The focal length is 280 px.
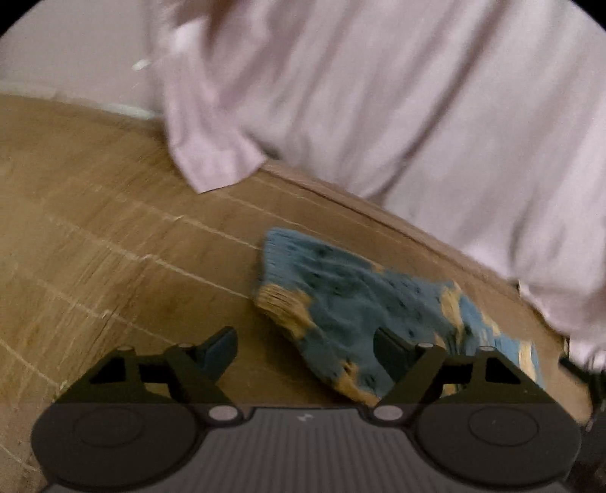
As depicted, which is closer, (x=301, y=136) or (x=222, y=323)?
(x=222, y=323)

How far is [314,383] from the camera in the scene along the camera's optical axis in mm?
175

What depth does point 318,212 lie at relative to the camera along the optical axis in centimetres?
32.8

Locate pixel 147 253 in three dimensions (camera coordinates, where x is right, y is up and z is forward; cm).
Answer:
(-12.6, 0.7, 18.6)

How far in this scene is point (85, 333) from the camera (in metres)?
0.124

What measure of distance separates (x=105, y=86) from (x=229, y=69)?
21.0cm

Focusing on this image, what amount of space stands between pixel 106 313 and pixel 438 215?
19.19 inches

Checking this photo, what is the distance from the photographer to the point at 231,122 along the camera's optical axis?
0.955ft

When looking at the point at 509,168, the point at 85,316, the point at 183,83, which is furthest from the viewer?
the point at 509,168

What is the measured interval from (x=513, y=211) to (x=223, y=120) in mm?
517

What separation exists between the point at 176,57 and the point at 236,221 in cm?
18.9

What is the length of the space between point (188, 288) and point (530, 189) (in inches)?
22.26

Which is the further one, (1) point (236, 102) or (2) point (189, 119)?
(1) point (236, 102)

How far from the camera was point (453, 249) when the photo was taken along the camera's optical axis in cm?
44.6

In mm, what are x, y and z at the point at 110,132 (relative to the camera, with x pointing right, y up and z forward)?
(-272, 175, 273)

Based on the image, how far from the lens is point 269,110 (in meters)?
0.352

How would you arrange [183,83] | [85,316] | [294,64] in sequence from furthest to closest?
[294,64], [183,83], [85,316]

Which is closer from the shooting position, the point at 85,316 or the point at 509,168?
the point at 85,316

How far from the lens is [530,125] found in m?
0.324

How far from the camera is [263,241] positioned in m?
0.251

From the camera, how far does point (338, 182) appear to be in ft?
1.435

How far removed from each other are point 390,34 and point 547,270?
0.565 metres

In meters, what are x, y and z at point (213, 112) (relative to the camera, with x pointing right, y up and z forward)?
(-0.109, 0.164, 0.261)
